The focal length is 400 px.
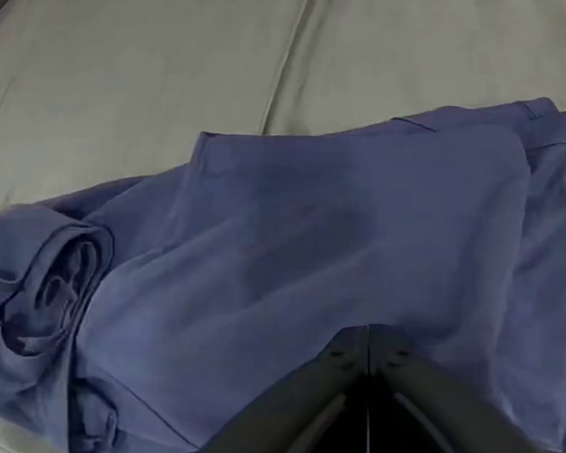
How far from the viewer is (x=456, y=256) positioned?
153mm

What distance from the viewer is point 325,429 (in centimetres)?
7.3

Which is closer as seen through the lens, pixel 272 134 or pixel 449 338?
pixel 449 338

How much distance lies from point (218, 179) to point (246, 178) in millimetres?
17

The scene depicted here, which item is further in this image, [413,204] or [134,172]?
[134,172]

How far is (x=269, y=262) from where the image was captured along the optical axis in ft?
0.614

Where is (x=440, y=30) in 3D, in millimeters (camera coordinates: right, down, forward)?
(99, -126, 224)

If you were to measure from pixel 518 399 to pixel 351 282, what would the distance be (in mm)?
83

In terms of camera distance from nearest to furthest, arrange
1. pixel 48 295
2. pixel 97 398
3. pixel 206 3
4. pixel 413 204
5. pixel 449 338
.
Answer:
pixel 449 338, pixel 413 204, pixel 97 398, pixel 48 295, pixel 206 3

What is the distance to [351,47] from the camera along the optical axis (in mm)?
248

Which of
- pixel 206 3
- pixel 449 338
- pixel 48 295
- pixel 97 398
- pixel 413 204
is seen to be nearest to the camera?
pixel 449 338

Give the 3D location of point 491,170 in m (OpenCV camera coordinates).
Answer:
(0.091, -0.023, 0.159)

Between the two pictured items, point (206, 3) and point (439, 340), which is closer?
point (439, 340)

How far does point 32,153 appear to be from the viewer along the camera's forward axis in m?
0.366

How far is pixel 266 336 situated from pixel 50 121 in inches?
13.79

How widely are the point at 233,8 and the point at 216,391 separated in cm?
30.4

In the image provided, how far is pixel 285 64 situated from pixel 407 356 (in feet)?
0.747

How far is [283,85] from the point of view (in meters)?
0.256

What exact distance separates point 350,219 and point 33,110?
42.4cm

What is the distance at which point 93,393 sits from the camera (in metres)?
0.205

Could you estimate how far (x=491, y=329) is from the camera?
13.7cm

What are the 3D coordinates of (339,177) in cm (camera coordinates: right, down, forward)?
(2.7, -2.4, 19.1)

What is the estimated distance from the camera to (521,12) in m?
0.204
